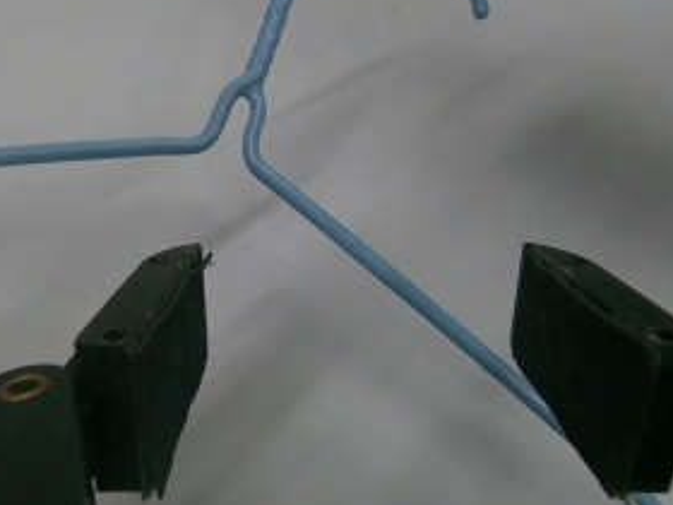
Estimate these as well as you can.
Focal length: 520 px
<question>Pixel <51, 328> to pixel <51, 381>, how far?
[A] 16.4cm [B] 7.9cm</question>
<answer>B</answer>
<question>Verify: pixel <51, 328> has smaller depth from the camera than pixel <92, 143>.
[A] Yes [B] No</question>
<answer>A</answer>
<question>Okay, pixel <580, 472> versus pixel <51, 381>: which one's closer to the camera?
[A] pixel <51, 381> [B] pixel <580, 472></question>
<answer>A</answer>
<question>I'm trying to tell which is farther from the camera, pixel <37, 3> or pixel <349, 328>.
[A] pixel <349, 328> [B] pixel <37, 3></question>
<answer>B</answer>
